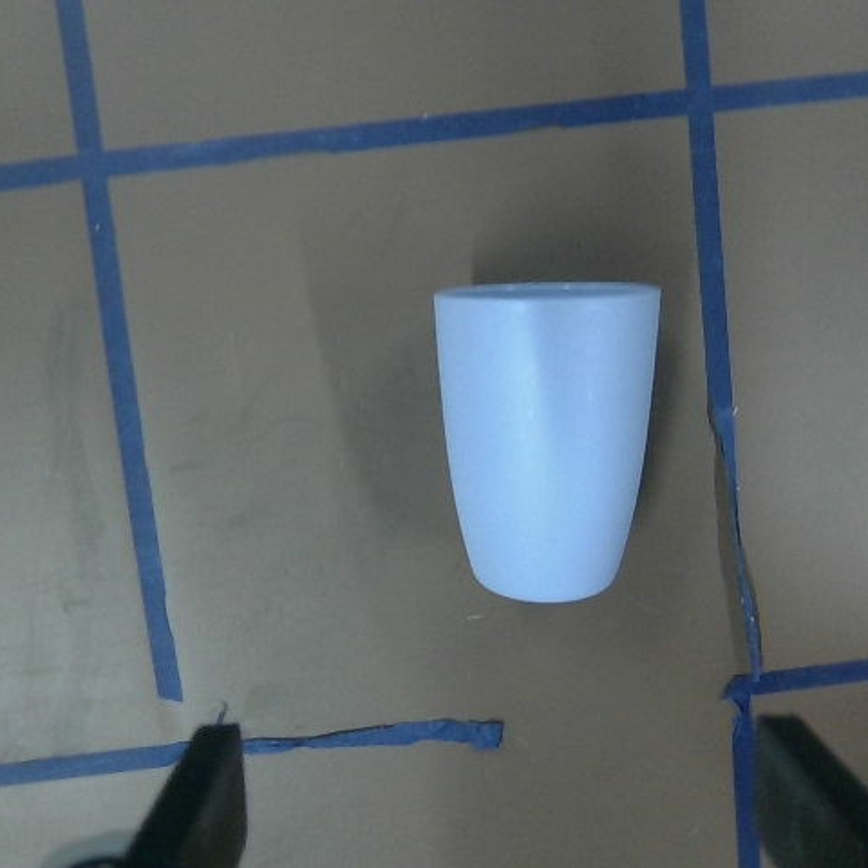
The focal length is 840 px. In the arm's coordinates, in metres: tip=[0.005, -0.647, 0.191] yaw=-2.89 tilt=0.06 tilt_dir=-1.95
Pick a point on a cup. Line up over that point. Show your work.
Cup: pixel (545, 362)
Going straight down, the gripper lands at: (444, 547)
Offset right in the image ≈ 0.030 m
Offset up in the image ≈ 0.073 m
Image right, in the arm's axes = (cos(yaw), sin(yaw)) = (cos(-2.89), sin(-2.89)) = (-0.969, -0.249)
Image up, in the arm's axes = (-sin(yaw), cos(yaw)) = (0.249, -0.969)
Move = offset right × image right + offset up × image up = 0.030 × (-0.969, -0.249) + 0.073 × (0.249, -0.969) = (-0.011, -0.078) m
New position = tip + move = (0.005, -0.647) + (-0.011, -0.078) = (-0.006, -0.725) m
Length of the move = √((-0.011)² + (-0.078)²) = 0.079 m
Already lined up (within 0.02 m)? 0.079 ≥ 0.02, so no
